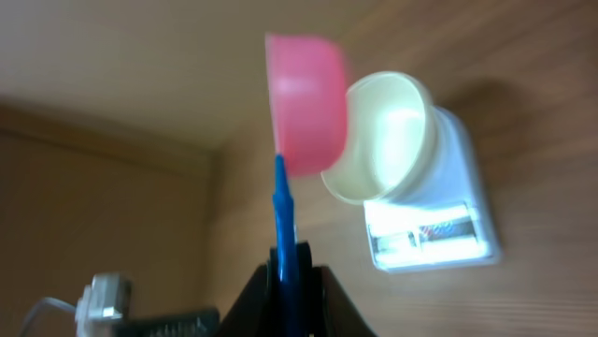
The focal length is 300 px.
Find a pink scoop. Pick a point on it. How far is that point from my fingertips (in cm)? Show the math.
Where the fingertips would meet: at (295, 279), depth ≈ 9.5 cm
Pink scoop: at (304, 57), depth ≈ 13.1 cm
Ahead = object depth - fingertip depth = 13.1 - 9.5 = 3.6 cm
Right of the fingertips ≈ 0.4 cm
Down from the fingertips ≈ -8.3 cm
Straight-line distance = sqrt(ahead^2 + right^2 + down^2) = sqrt(3.6^2 + 0.4^2 + (-8.3)^2) = 9.1 cm
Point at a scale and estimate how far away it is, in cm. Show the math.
Location: (431, 227)
Opposite edges: (365, 210), (480, 181)
Apparent size = sqrt((480 - 365)^2 + (210 - 181)^2) = 119 px
Real size ≈ 15.7 cm
Distance from the camera = focal length * real size / apparent size = 300 * 15.7 / 119 = 39.6 cm
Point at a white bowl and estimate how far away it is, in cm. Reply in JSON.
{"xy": [378, 167], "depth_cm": 43.5}
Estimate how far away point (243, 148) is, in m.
0.926
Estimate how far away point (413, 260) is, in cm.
38.1
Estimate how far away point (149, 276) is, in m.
0.867
